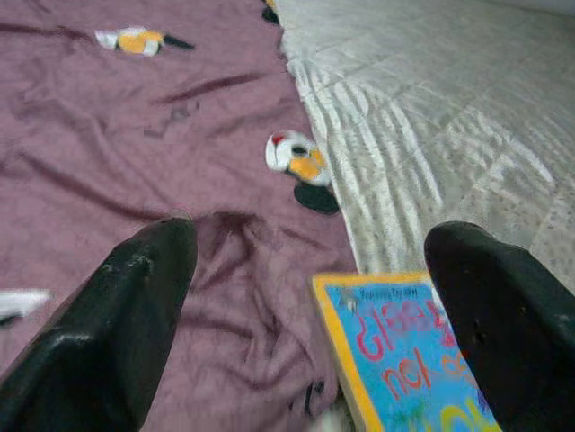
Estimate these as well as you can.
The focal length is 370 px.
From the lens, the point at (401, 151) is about 51.7 cm away.
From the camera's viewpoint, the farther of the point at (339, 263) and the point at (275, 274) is the point at (339, 263).
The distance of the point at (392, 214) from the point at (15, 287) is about 35.8 cm.
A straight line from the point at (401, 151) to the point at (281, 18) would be 45.0 cm long.
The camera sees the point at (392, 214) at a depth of 42.5 cm.
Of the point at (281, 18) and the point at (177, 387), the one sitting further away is the point at (281, 18).
